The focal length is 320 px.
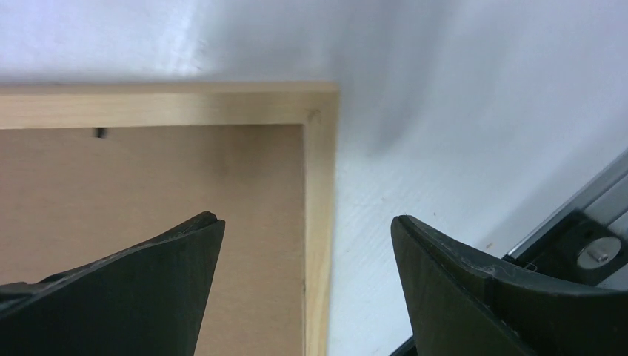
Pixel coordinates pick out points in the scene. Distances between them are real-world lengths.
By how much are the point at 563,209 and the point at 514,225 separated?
3.3 cm

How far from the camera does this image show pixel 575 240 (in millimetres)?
219

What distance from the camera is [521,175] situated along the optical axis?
0.628 feet

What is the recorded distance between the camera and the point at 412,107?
162mm

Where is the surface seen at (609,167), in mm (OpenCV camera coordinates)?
(181, -6, 193)

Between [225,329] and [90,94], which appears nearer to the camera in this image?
[90,94]

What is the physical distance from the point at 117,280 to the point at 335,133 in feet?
0.376

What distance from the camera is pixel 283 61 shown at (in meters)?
0.146

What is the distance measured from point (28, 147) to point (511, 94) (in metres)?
0.243

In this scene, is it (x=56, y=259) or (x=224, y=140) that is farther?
(x=56, y=259)

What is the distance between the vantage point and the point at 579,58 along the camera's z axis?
0.158 meters

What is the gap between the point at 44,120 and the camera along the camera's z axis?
14.5 centimetres

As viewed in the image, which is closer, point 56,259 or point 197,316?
point 197,316

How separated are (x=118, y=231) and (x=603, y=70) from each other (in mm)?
276

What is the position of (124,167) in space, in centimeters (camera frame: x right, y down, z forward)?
(-9.7, -0.5, 16.5)

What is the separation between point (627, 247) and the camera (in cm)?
22.5

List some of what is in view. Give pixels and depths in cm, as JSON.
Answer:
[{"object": "wood strip", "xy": [320, 193], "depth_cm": 18.0}, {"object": "metal rail", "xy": [602, 202], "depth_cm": 20.3}, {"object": "panel", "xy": [148, 178], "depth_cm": 16.9}]

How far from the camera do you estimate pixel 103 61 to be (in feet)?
0.457
